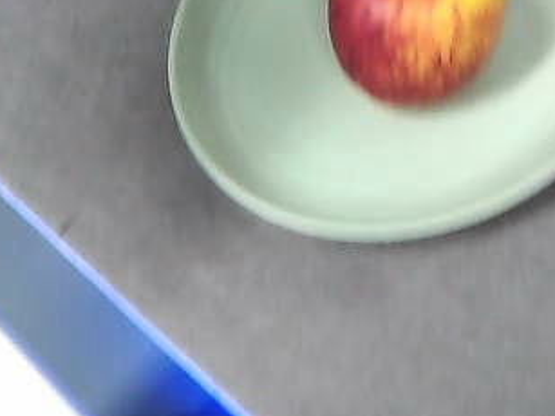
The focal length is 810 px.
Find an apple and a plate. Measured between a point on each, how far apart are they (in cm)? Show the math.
Apple: pixel (420, 0), depth ≈ 30.5 cm
Plate: pixel (295, 147), depth ≈ 37.5 cm
Gap across the image ≈ 5.4 cm
Depth gap = 37.5 - 30.5 = 7.0 cm
Distance = √(gap across the image² + depth gap²) = √(5.4² + 7.0²) = 8.8 cm
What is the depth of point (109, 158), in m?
0.404
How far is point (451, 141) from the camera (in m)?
0.352
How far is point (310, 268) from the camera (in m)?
0.358
